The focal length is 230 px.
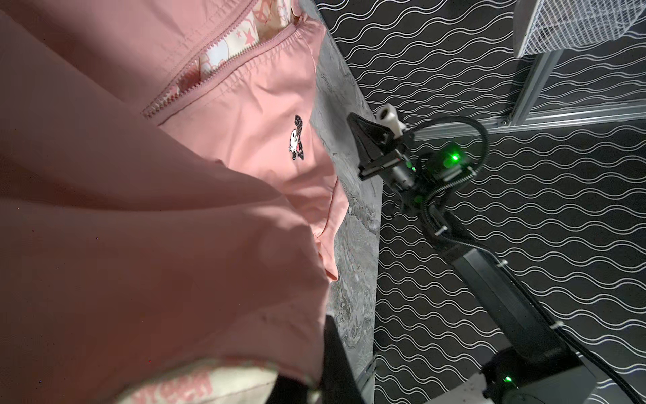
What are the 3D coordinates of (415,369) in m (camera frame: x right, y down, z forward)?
(0.303, 0.508, 0.694)

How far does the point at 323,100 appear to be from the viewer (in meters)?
0.439

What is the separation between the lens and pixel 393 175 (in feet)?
1.257

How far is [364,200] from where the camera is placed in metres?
0.660

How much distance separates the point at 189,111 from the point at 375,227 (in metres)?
0.682

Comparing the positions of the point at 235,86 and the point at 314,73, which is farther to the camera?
the point at 314,73

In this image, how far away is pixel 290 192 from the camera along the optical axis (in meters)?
0.280

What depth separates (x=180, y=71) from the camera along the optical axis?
16.9 cm

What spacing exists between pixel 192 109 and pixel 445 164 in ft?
1.205

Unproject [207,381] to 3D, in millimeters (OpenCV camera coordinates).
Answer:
(-34, 55, 71)

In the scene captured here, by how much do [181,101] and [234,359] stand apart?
163 millimetres

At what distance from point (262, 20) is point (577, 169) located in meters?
0.886

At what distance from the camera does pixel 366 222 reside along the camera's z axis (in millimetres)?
684

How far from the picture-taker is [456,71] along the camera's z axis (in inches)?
22.78

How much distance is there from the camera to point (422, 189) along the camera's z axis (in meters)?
0.391

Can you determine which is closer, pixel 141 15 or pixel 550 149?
pixel 141 15

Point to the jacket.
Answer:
[140,227]

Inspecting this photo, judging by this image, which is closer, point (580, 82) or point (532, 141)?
point (580, 82)
